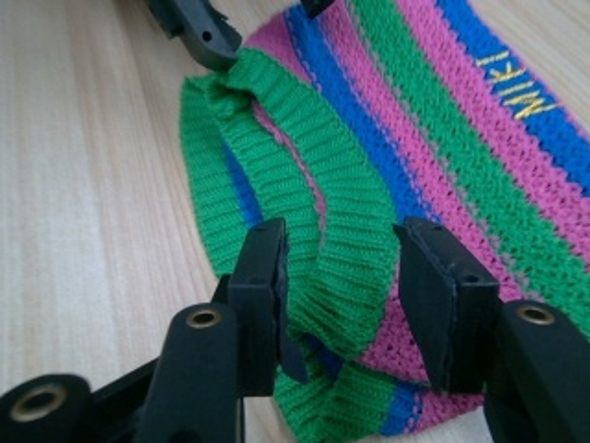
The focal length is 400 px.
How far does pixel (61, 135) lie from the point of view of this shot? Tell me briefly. I'd estimate 6.8 inches.
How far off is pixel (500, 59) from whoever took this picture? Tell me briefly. 5.5 inches, roughly.
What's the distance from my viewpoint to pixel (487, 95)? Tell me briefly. 5.4 inches or so.
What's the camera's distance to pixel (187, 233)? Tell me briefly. The camera is 5.8 inches from pixel (187, 233).
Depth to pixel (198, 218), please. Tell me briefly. About 5.9 inches.
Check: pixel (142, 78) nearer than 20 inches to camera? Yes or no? yes
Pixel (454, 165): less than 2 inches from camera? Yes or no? no
